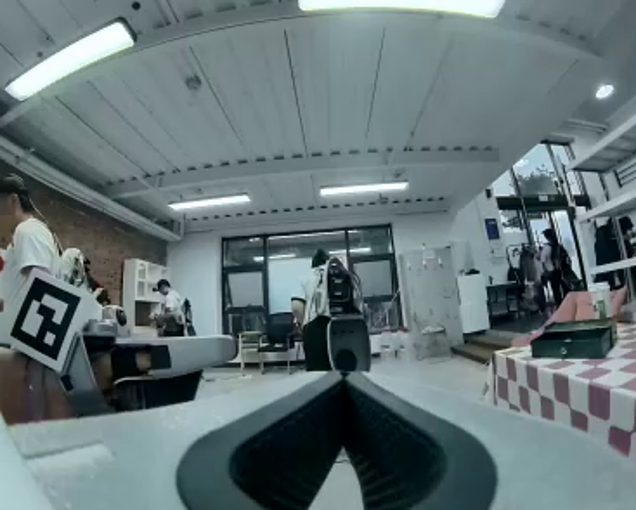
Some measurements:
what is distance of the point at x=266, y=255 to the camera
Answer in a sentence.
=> The estimated depth of the point at x=266, y=255 from the camera is 544.6 centimeters.
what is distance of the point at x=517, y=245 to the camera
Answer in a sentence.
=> The estimated depth of the point at x=517, y=245 from the camera is 481.1 centimeters.
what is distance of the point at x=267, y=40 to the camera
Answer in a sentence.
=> The estimated depth of the point at x=267, y=40 from the camera is 162.8 centimeters.
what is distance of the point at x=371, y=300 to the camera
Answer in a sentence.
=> The estimated depth of the point at x=371, y=300 from the camera is 506.4 centimeters.
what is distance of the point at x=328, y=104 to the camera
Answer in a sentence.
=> The estimated depth of the point at x=328, y=104 from the camera is 237.4 centimeters.
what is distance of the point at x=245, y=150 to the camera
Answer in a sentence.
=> The estimated depth of the point at x=245, y=150 from the camera is 306.2 centimeters.
